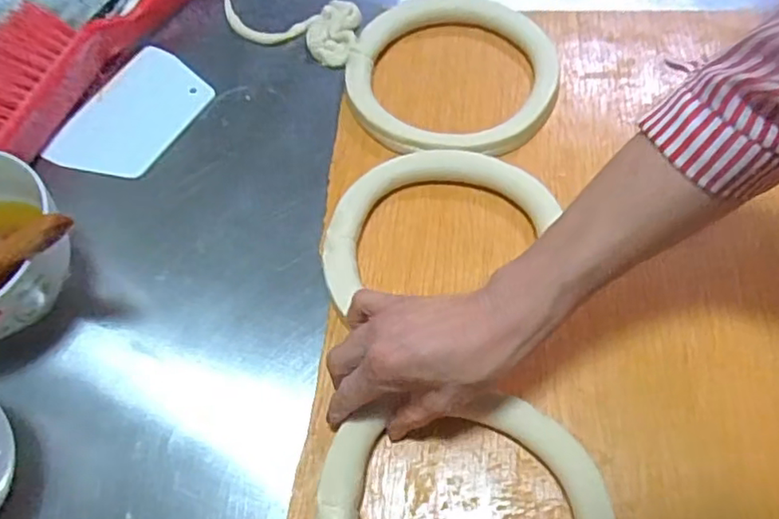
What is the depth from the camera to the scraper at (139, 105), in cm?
55.5
